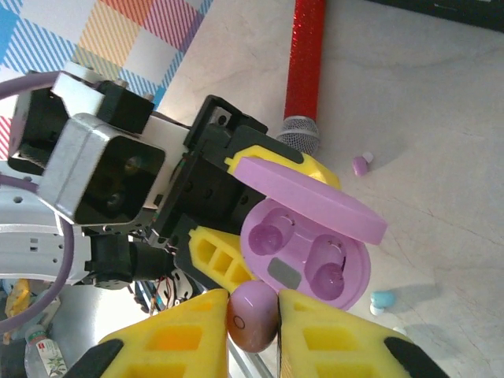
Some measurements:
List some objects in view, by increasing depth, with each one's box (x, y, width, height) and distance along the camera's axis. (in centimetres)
1. small purple earplug: [227, 280, 52, 73]; 8.2 cm
2. small purple earplug: [353, 152, 21, 24]; 32.7 cm
3. red glitter microphone: [277, 0, 48, 155]; 34.3 cm
4. checkered cloth: [0, 0, 213, 159]; 61.5 cm
5. clear plastic bottle: [24, 324, 44, 54]; 67.0 cm

